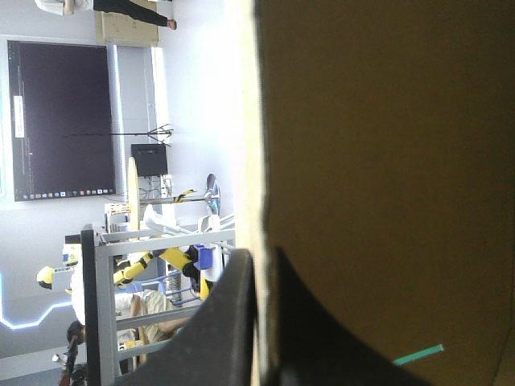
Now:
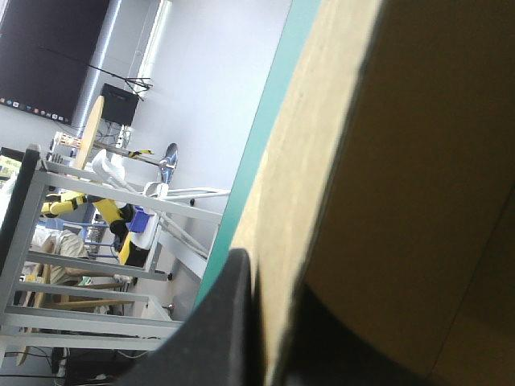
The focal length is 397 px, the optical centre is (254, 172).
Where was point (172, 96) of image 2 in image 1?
[193, 131]
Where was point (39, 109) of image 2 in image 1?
[84, 190]
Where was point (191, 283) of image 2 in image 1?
hidden
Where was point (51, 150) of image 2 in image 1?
[107, 223]
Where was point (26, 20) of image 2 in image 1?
[44, 117]
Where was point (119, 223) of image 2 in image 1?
[189, 265]
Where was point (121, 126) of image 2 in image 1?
[160, 177]
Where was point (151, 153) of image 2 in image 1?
[194, 191]
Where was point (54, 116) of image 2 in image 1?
[99, 191]
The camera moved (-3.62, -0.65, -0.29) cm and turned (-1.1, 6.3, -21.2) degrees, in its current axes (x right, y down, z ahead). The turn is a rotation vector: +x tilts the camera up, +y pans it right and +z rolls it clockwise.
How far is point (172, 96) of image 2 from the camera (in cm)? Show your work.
Match in image 1: (193, 131)
Lens distortion: small
Without the rotation = (193, 131) rotated by (1.1, -6.3, 21.2) degrees = (169, 95)
Shift in x = 169 − 172 = -3 px, too small to triangulate
Estimated depth ≈ 439.6 cm
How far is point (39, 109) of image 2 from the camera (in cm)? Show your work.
Match in image 1: (84, 190)
Lens distortion: small
Without the rotation = (84, 190) rotated by (1.1, -6.3, 21.2) degrees = (37, 109)
Shift in x = 37 − 39 = -2 px, too small to triangulate
Estimated depth ≈ 493.7 cm
